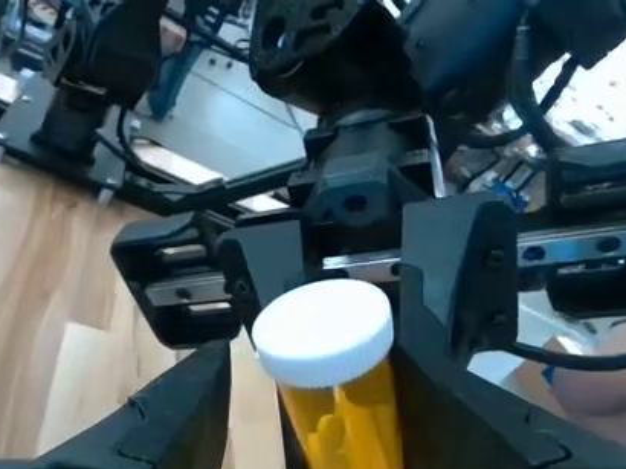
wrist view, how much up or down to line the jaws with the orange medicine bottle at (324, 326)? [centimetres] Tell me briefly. 1.5 centimetres up in the wrist view.
